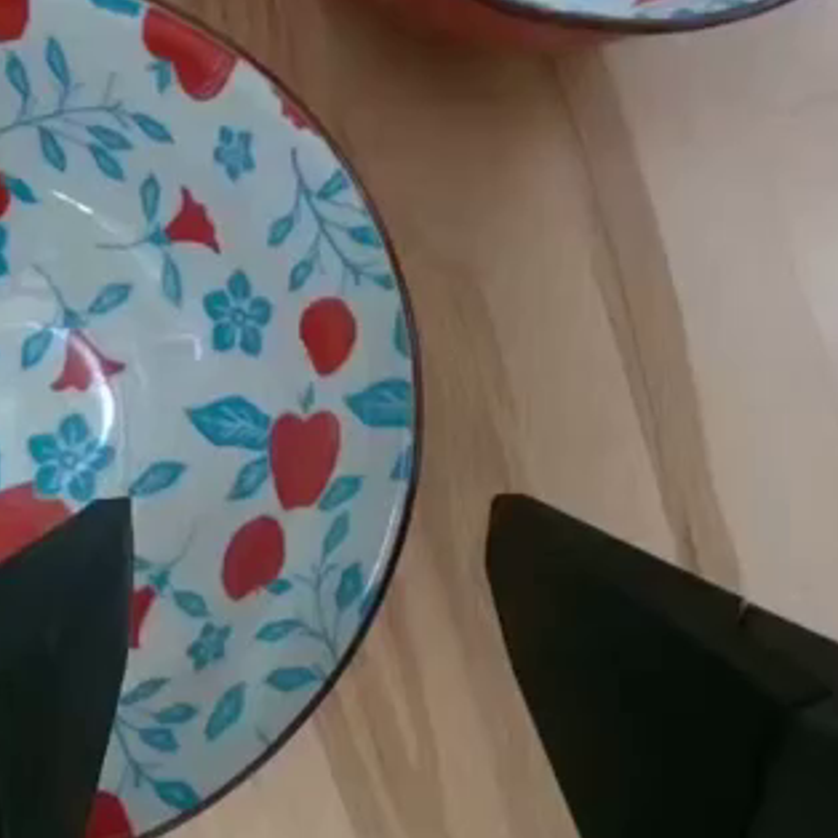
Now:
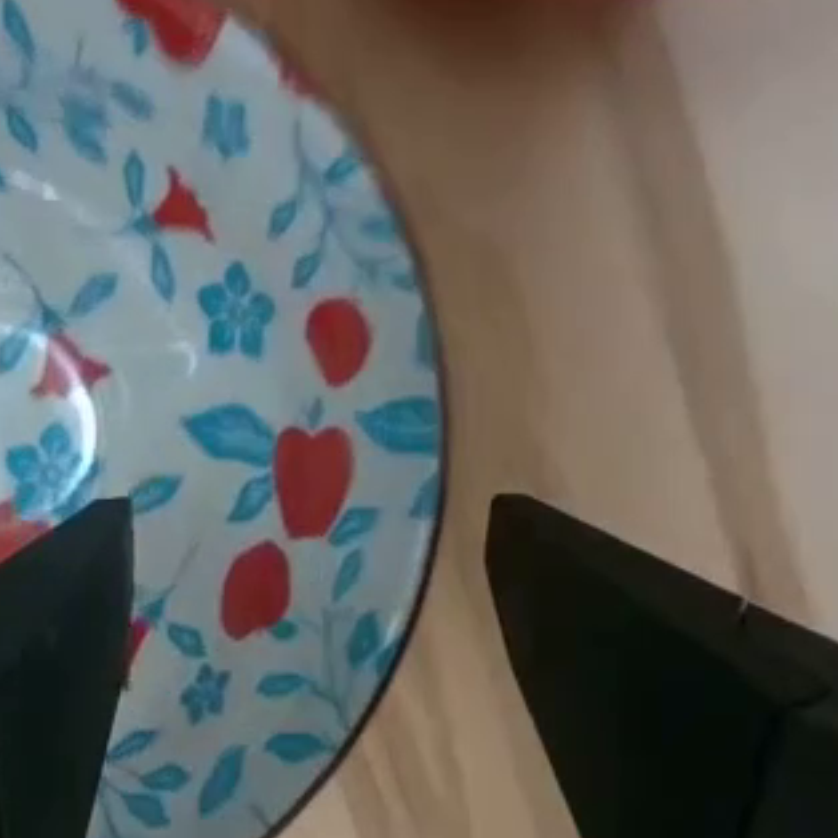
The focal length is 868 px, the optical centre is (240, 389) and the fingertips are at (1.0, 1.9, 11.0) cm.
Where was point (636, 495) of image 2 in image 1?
[587, 476]
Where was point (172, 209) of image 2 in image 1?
[183, 224]
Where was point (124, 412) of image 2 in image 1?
[135, 404]
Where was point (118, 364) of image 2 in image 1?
[131, 361]
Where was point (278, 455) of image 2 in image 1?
[274, 438]
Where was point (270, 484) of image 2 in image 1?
[266, 464]
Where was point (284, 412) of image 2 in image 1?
[279, 401]
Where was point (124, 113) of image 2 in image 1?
[145, 139]
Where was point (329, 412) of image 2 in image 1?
[320, 397]
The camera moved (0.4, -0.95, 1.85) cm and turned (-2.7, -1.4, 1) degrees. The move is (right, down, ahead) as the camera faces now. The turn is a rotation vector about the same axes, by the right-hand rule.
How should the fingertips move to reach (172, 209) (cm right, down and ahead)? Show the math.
Match in image 1: (183, 224)
Lens distortion: small
Corrected for the turn = (183, 224) rotated by (2.7, 1.4, -1) degrees = (201, 182)
Parallax in x = 201 − 172 = 29 px
Pixels from centre = 201 − 240 = -39 px
Depth = (focal length × move right − pixels from centre × move ahead) ÷ parallax = (868 × 0.4 − (-39) × 1.85) ÷ 29 = (347.2 − (-72.15)) ÷ 29 = 419.35 ÷ 29 = 14.5 cm
Right of the camera = (x − centre x) × depth ÷ focal length = (172 − 240) × 14.5 ÷ 868 = -1.1 cm
Down from the camera = (y − centre y) × depth ÷ focal length = (209 − 389) × 14.5 ÷ 868 = -3.0 cm
Offset = (right, down, depth) − fingertips = (-1.1, -3.0, 14.5) − (1.0, 1.9, 11.0) = (-2.1, -4.9, 3.5) cm
Is that point where the fingertips would close? no
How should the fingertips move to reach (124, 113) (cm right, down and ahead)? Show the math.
Match in image 1: (145, 139)
Lens distortion: small
Corrected for the turn = (145, 139) rotated by (2.7, 1.4, -1) degrees = (160, 96)
Parallax in x = 160 − 124 = 36 px
Pixels from centre = 160 − 240 = -80 px
Depth = (focal length × move right − pixels from centre × move ahead) ÷ parallax = (868 × 0.4 − (-80) × 1.85) ÷ 36 = (347.2 − (-148)) ÷ 36 = 495.2 ÷ 36 = 13.8 cm
Right of the camera = (x − centre x) × depth ÷ focal length = (124 − 240) × 13.8 ÷ 868 = -1.8 cm
Down from the camera = (y − centre y) × depth ÷ focal length = (113 − 389) × 13.8 ÷ 868 = -4.4 cm
Offset = (right, down, depth) − fingertips = (-1.8, -4.4, 13.8) − (1.0, 1.9, 11.0) = (-2.8, -6.3, 2.8) cm
Is that point where the fingertips would close? no
